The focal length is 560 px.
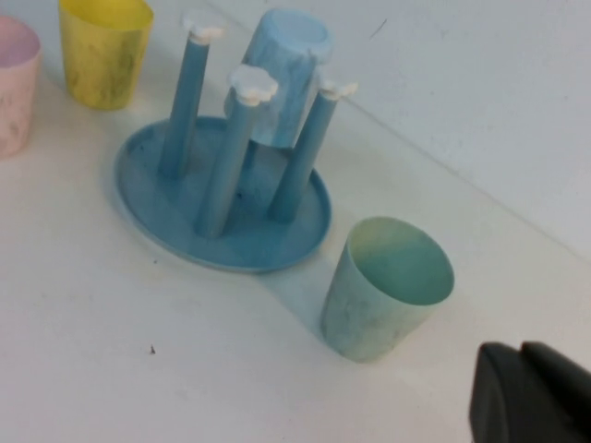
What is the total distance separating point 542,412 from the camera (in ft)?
0.289

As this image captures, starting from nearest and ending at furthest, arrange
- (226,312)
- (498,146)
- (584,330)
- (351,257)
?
1. (351,257)
2. (226,312)
3. (584,330)
4. (498,146)

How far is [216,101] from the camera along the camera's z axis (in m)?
0.584

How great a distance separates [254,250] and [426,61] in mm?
300

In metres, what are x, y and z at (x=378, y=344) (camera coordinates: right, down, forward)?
(0.058, 0.076, 0.384)

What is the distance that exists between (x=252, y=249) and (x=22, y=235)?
16.6 centimetres

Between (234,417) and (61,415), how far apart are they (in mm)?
100

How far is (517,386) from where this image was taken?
0.096 meters

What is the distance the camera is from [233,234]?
0.454 metres

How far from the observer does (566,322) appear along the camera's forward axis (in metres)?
0.517

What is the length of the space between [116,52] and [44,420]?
296 mm

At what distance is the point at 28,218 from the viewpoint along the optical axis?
403 millimetres

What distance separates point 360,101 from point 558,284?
29.5 cm

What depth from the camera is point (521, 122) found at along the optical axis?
570 millimetres

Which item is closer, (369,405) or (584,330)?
(369,405)

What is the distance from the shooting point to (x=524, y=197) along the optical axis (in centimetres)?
60.5

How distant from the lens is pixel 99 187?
445mm

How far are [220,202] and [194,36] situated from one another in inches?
4.62

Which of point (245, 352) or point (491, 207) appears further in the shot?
point (491, 207)

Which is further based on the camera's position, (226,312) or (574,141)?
(574,141)

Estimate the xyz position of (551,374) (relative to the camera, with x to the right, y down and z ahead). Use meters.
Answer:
(0.046, 0.025, 0.100)

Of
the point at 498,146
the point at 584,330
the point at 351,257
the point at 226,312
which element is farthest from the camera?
the point at 498,146

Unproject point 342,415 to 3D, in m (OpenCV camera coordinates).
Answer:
(0.032, 0.122, 0.375)
